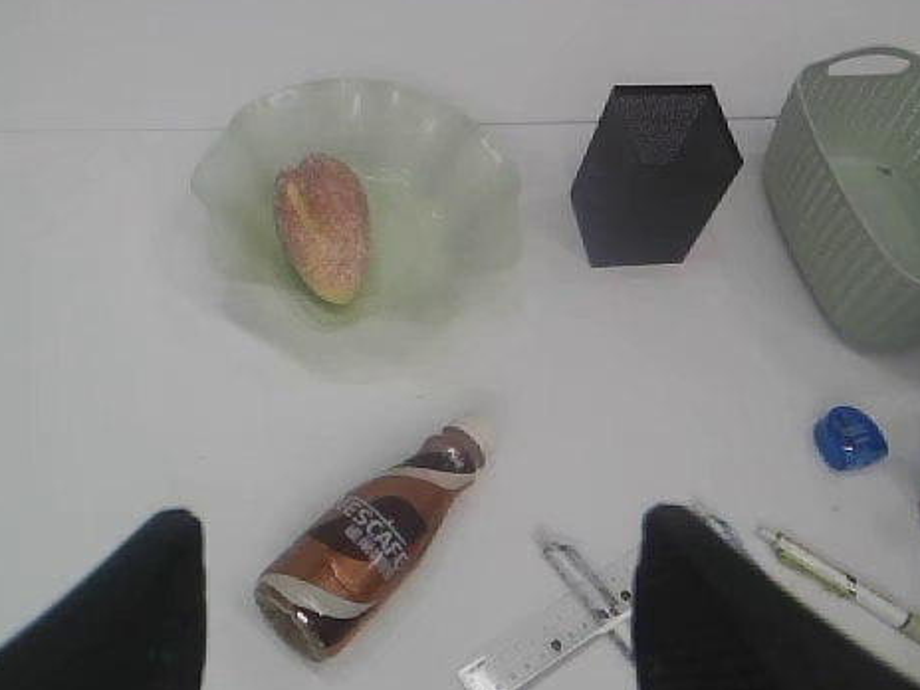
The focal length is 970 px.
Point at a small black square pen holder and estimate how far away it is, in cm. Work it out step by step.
Location: (653, 203)
Edge pixels: (657, 86), (657, 262)
Apparent span = 262 − 86 = 176 px
Actual span ≈ 12.4 cm
Distance from the camera = focal length × actual span ÷ apparent span = 970 × 12.4 ÷ 176 = 68.3 cm
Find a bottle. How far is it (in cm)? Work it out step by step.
Location: (345, 566)
Edge pixels: (279, 634), (487, 426)
Apparent span = √((487 − 279)² + (634 − 426)²) = 294 px
Actual span ≈ 16.5 cm
Distance from the camera = focal length × actual span ÷ apparent span = 970 × 16.5 ÷ 294 = 54.4 cm
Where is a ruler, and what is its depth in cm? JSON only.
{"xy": [516, 659], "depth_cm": 54.5}
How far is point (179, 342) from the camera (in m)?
0.629
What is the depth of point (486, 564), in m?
0.573
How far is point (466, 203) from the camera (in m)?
0.690
